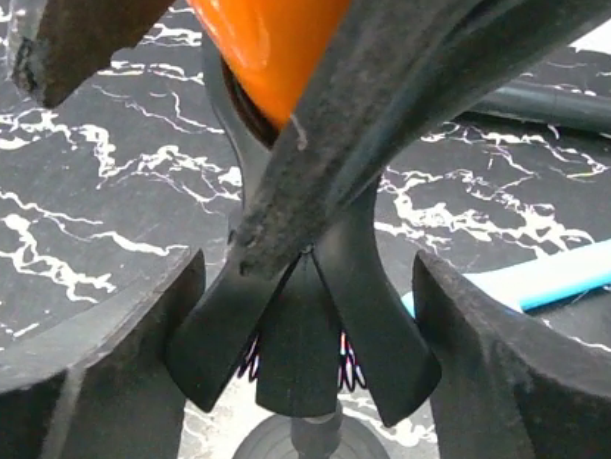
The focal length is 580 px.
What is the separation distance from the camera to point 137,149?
52.2cm

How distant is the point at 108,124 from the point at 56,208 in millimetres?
97

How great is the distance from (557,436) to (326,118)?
0.042m

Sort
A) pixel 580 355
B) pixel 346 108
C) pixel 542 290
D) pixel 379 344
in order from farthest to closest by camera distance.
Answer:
pixel 542 290, pixel 379 344, pixel 580 355, pixel 346 108

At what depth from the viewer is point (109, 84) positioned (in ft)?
1.843

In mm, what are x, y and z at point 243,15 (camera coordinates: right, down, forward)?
(-7, -24, 63)

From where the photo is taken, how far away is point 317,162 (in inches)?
2.51

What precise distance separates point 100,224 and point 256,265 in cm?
43.8

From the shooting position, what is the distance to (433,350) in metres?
0.121

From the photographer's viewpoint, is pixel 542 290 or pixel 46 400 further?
pixel 542 290

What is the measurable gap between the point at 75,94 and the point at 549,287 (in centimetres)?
45.8

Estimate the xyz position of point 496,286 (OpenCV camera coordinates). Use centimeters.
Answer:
(13.6, 4.0, 41.0)

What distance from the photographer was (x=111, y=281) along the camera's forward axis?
45.4cm

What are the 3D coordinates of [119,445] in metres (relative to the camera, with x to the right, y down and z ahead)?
(-0.027, 0.031, 0.086)

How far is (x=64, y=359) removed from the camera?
0.260ft

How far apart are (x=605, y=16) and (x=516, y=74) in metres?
0.017

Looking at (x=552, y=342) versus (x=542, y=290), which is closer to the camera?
(x=552, y=342)

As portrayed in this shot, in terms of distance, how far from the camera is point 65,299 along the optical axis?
44.5 centimetres

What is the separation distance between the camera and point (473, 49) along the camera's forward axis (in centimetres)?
7.8

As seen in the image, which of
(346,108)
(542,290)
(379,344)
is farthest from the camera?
(542,290)

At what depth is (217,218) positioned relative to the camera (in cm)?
48.7

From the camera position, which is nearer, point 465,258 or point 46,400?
point 46,400

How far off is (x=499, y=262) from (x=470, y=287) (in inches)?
14.93
